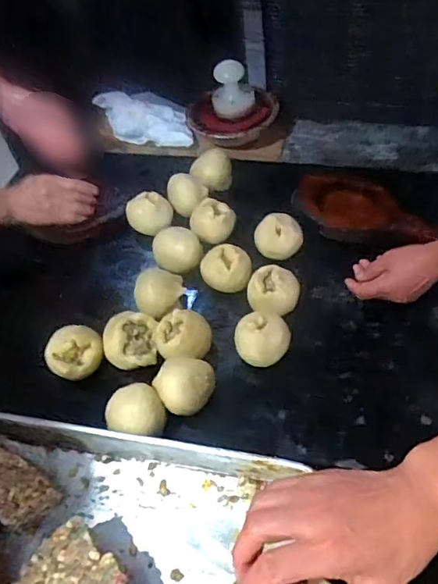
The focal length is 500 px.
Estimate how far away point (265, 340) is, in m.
0.65
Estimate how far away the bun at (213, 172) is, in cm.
90.0
